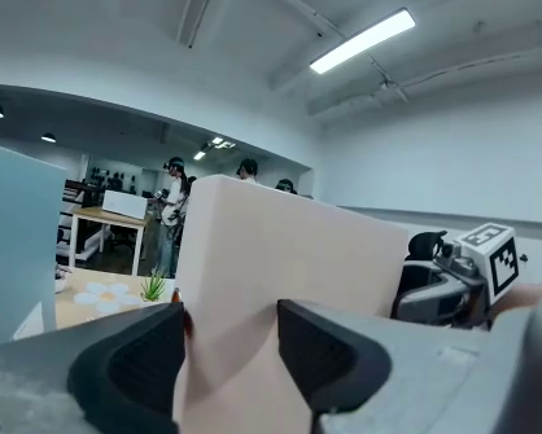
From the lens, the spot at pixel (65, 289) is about 33.3 centimeters away.
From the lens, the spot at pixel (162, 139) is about 477.3 centimeters away.
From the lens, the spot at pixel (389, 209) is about 253.7 centimeters away.
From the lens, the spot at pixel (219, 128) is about 255.0 centimeters away.
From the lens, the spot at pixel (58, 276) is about 30.6 centimeters away.
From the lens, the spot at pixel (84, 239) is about 183.5 centimeters away.
